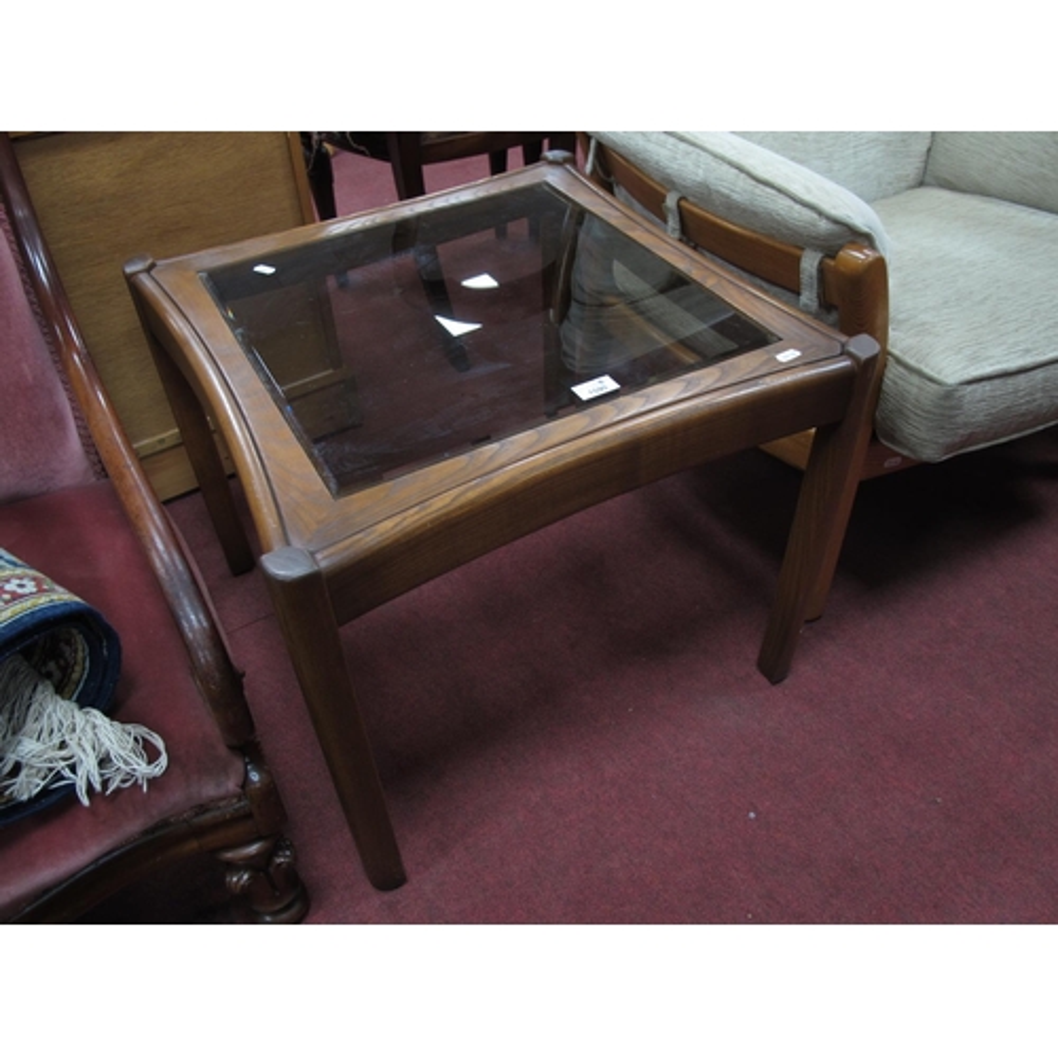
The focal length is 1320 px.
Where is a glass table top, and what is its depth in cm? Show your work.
Pixel: (464, 329)
Edge pixels: (244, 350), (769, 333)
Apparent size = √((769 - 244)² + (350 - 333)²) = 525 px
Real size ≈ 56.3 cm
Depth = focal length × real size / apparent size = 1320 × 56.3 / 525 = 141.6 cm
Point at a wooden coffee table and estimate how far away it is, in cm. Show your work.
Pixel: (477, 407)
Edge pixels: (185, 439), (877, 356)
Apparent size = √((877 - 185)² + (439 - 356)²) = 697 px
Real size ≈ 70.2 cm
Depth = focal length × real size / apparent size = 1320 × 70.2 / 697 = 132.9 cm
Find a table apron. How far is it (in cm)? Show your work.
Pixel: (570, 481)
Edge pixels: (329, 578), (853, 371)
Apparent size = √((853 - 329)² + (578 - 371)²) = 563 px
Real size ≈ 51.5 cm
Depth = focal length × real size / apparent size = 1320 × 51.5 / 563 = 120.7 cm
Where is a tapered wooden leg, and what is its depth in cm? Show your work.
Pixel: (822, 517)
Edge pixels: (775, 682), (872, 339)
Apparent size = √((872 - 775)² + (682 - 339)²) = 356 px
Real size ≈ 38.5 cm
Depth = focal length × real size / apparent size = 1320 × 38.5 / 356 = 142.8 cm
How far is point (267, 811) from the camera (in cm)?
122.2
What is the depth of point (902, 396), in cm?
145.3
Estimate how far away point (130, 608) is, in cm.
127.9
